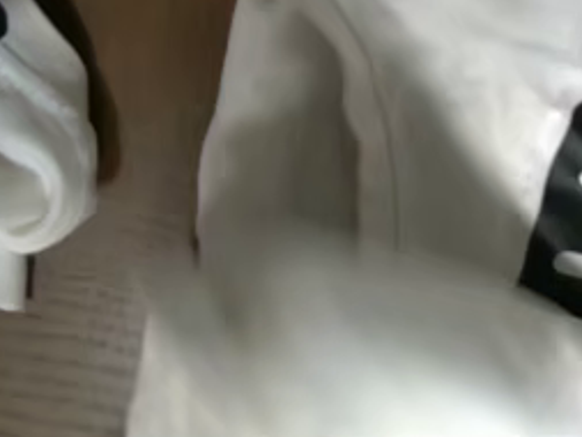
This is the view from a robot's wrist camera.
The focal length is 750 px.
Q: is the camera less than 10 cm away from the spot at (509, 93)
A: No.
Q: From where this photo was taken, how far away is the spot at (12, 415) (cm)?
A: 25.0 cm.
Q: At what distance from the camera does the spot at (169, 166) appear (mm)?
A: 234 mm.
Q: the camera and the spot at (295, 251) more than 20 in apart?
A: No.
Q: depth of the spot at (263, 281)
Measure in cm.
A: 23.2 cm.
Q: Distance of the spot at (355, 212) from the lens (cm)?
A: 23.3 cm.
